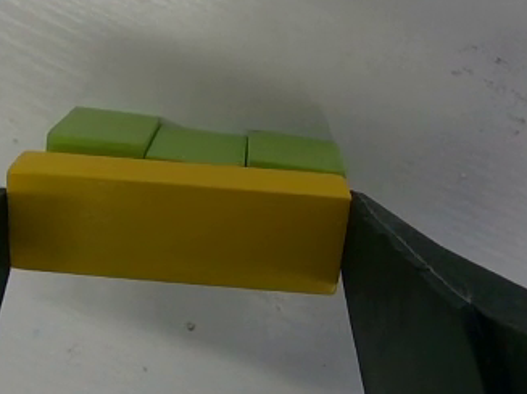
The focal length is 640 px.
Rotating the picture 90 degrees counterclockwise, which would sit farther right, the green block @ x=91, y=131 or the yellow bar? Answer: the yellow bar
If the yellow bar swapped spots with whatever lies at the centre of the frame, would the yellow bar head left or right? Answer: right
